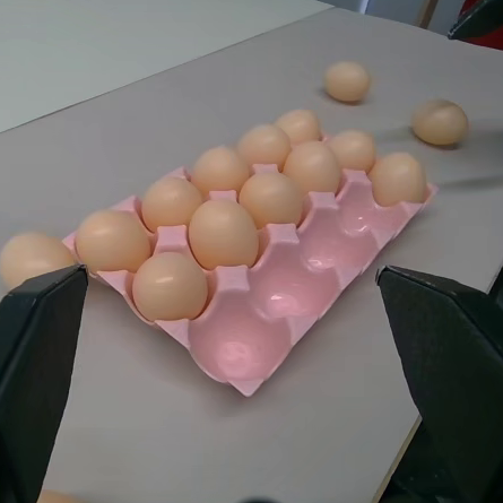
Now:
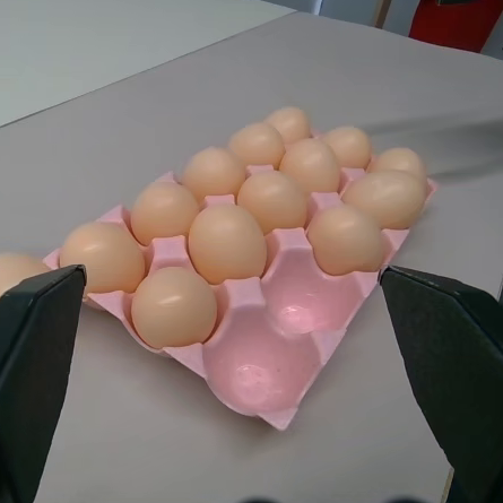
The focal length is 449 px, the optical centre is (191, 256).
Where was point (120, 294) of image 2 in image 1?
[124, 273]
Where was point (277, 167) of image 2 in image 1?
[281, 166]
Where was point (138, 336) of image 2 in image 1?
[137, 310]
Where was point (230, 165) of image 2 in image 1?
[235, 164]
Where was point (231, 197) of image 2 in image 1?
[233, 192]
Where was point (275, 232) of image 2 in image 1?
[268, 226]
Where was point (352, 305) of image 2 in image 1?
[330, 296]
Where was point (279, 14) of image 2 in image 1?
[316, 10]
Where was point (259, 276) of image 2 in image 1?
[248, 265]
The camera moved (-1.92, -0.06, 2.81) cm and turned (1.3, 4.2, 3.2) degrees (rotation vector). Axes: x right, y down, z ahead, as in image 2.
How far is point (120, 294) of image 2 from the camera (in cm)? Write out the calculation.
Same point in image 1: (124, 273)
Lens distortion: small
Without the rotation = (124, 273) rotated by (-1.3, -4.2, -3.2) degrees = (91, 288)
Disparity in x = 91 - 120 = -29 px
Pixels from centre = 91 - 191 = -100 px
Depth = (focal length * move right - pixels from centre * move ahead) / disparity = (449 * (-1.92) - (-100) * 2.81) / (-29) = (-862.08 - (-281)) / (-29) = -581.08 / (-29) = 20.0 cm
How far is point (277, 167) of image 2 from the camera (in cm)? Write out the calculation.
Same point in image 1: (281, 166)
Lens distortion: small
Without the rotation = (281, 166) rotated by (-1.3, -4.2, -3.2) degrees = (242, 174)
Disparity in x = 242 - 277 = -35 px
Pixels from centre = 242 - 191 = 51 px
Depth = (focal length * move right - pixels from centre * move ahead) / disparity = (449 * (-1.92) - 51 * 2.81) / (-35) = (-862.08 - 143.31) / (-35) = -1005.39 / (-35) = 28.7 cm
